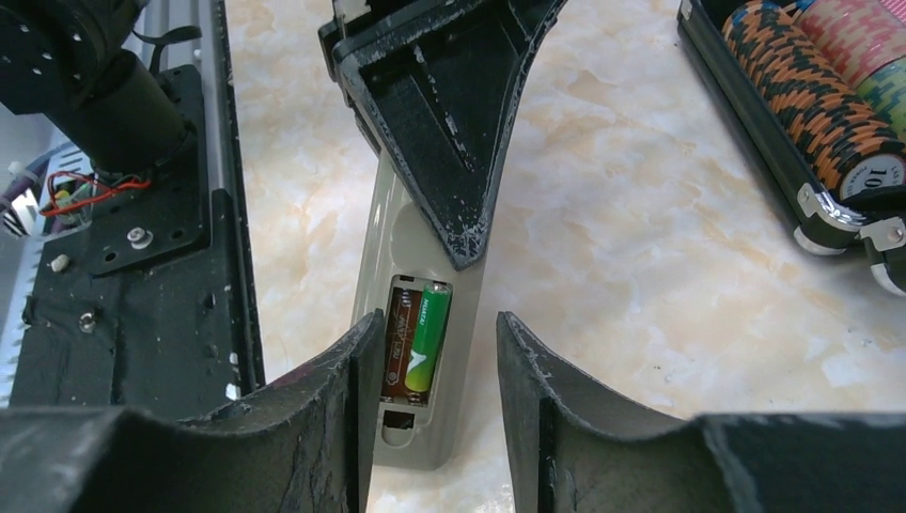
Input: In this picture, the black case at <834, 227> is left of the gripper or right?
Output: right
Input: Horizontally speaking, is the orange-brown battery at <407, 298> right of the tool tip?
Output: nope
Input: If the hand keeps moving straight where it points, how far until the fingertips are level with the orange-brown battery at <407, 298>? Spell it out.
Output: two centimetres
Input: How far is it, along the gripper's heading, from the fingertips to the green battery at <435, 298>? Spell it out.
Output: two centimetres
